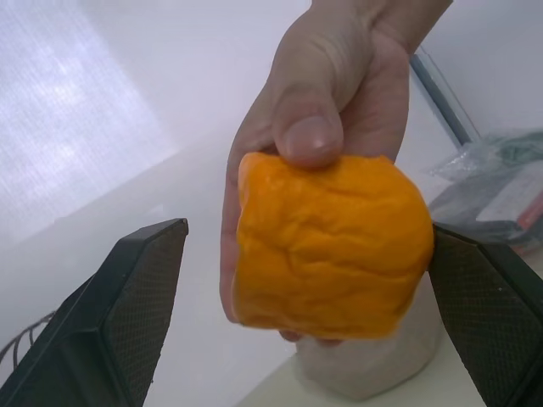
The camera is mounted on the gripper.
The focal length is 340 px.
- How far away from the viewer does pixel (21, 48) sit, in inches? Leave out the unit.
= 21.3
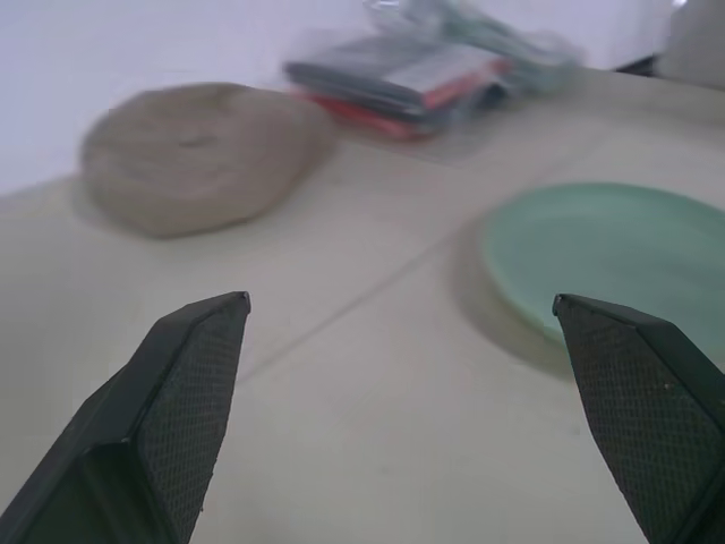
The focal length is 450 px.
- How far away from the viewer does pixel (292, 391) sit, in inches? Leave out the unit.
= 10.1
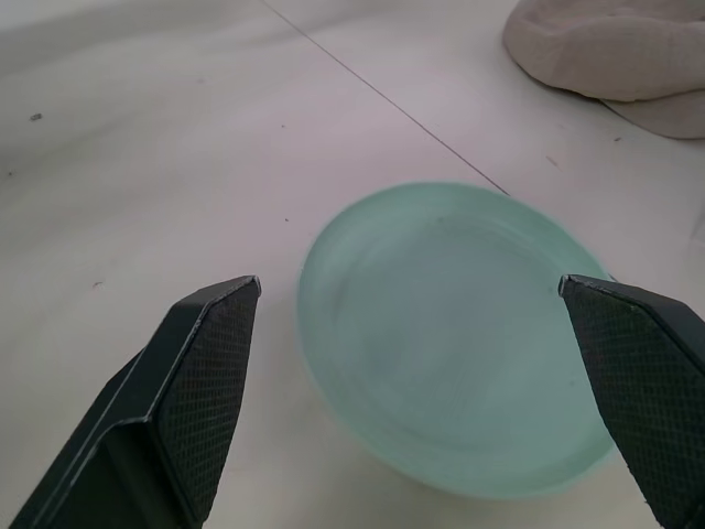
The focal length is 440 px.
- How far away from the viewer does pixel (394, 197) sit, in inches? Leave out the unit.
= 12.1
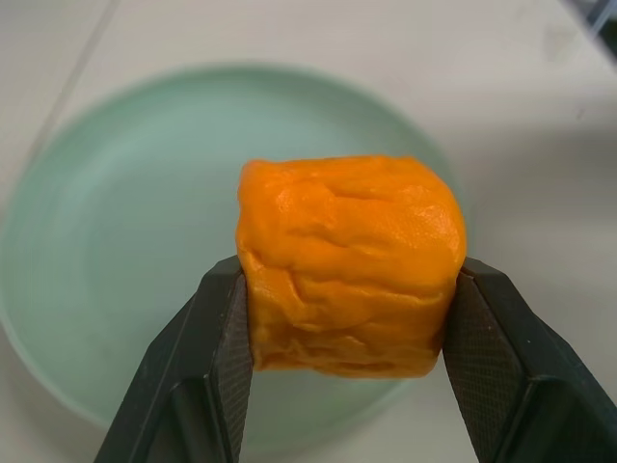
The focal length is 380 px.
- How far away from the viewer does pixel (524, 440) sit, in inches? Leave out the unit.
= 2.5
